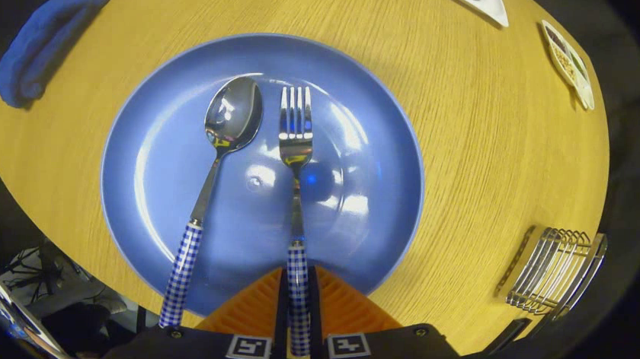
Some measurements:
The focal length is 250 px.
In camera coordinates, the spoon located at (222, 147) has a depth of 142 millimeters.
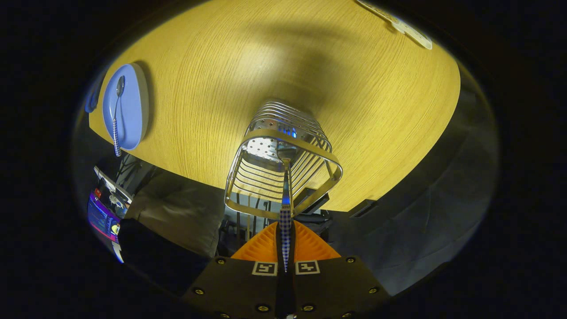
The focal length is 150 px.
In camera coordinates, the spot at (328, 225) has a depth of 1002 millimeters.
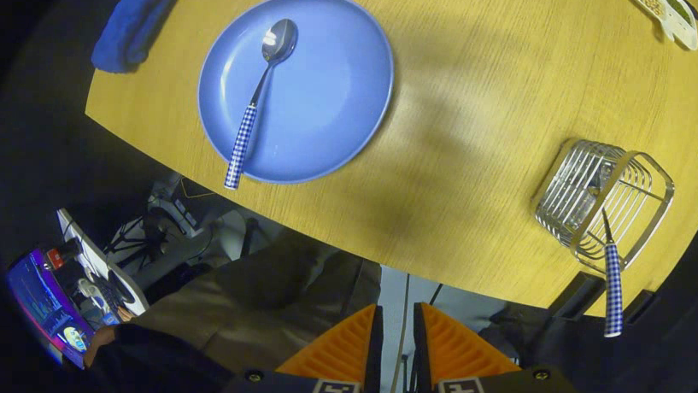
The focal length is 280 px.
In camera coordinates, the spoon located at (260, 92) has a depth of 241 millimeters.
